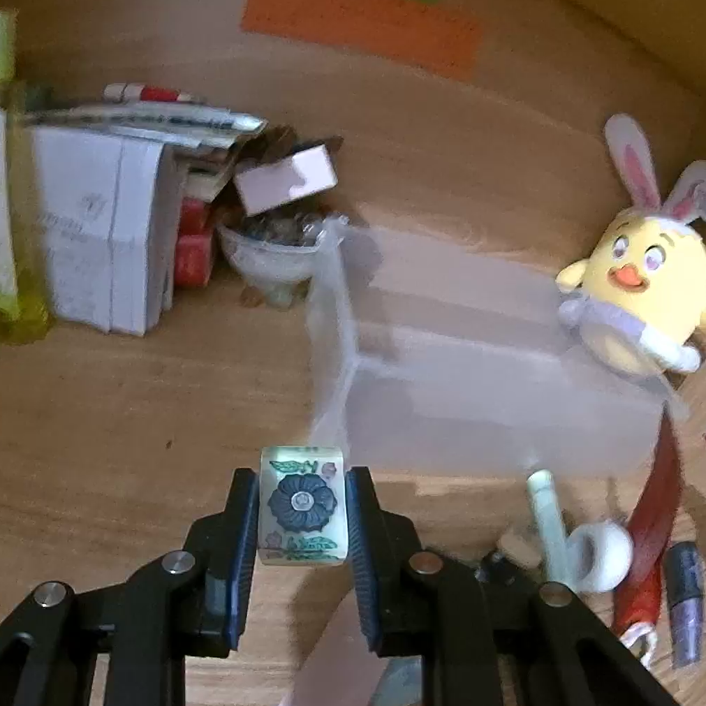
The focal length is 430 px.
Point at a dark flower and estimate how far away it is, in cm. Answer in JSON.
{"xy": [302, 503], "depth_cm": 10.9}
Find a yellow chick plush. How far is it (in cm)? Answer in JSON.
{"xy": [639, 298], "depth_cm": 31.2}
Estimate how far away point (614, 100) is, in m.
0.296
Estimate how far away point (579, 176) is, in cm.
36.0
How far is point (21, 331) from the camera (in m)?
0.248
